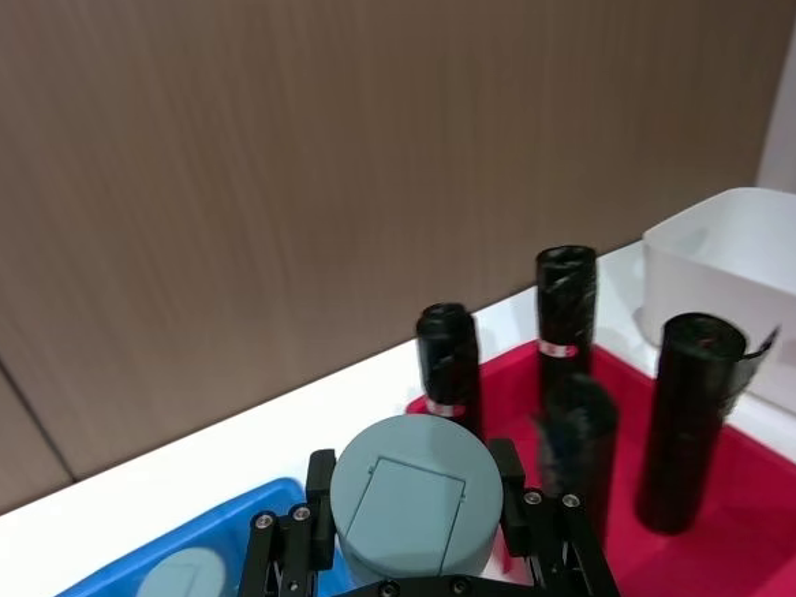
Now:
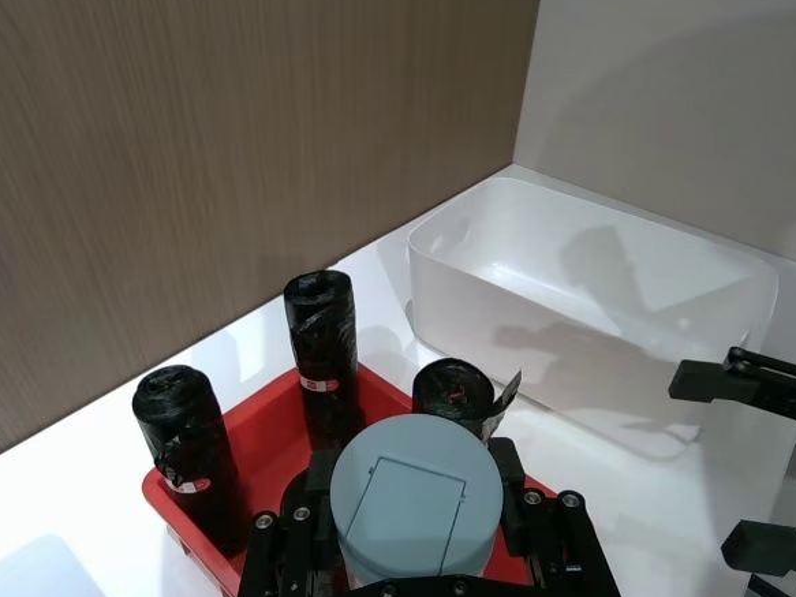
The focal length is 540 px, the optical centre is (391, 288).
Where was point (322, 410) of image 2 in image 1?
[561, 375]
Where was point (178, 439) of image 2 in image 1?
[450, 357]
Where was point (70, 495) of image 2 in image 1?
[338, 428]
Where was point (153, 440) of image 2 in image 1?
[428, 358]
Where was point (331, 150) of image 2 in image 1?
[566, 163]
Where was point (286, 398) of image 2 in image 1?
[525, 364]
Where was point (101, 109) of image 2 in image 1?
[392, 120]
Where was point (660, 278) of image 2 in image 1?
out of view
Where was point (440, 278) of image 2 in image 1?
[678, 272]
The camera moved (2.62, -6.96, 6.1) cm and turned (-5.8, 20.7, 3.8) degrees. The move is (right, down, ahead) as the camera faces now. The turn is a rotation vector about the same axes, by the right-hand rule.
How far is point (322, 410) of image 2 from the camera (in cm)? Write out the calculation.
In image 1: (561, 375)
Lens distortion: small
With the camera's turn undone = (561, 375) rotated by (5.8, -20.7, -3.8) degrees = (363, 312)
Shift in y = 312 − 410 = -98 px
Pixels from centre = 312 − 288 = 24 px
Depth = (focal length × move down − pixels from centre × move ahead) / shift = (540 × (-6.96) − 24 × 6.1) / (-98) = (-3758.4 − 146.4) / (-98) = -3904.8 / (-98) = 39.8 cm
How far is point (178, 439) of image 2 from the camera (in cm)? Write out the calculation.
In image 1: (450, 357)
Lens distortion: small
With the camera's turn undone = (450, 357) rotated by (5.8, -20.7, -3.8) degrees = (255, 305)
Shift in y = 305 − 439 = -134 px
Pixels from centre = 305 − 288 = 17 px
Depth = (focal length × move down − pixels from centre × move ahead) / shift = (540 × (-6.96) − 17 × 6.1) / (-134) = (-3758.4 − 103.7) / (-134) = -3862.1 / (-134) = 28.8 cm
